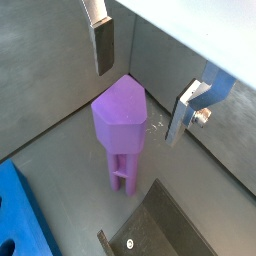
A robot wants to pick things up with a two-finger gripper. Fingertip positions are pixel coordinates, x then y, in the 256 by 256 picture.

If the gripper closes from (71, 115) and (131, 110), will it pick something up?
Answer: No

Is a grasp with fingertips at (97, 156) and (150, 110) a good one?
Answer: Yes

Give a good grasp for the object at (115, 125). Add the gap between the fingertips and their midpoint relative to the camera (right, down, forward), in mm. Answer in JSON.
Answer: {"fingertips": [[86, 128], [152, 129]], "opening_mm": 75, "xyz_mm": [-6, 0, 178]}

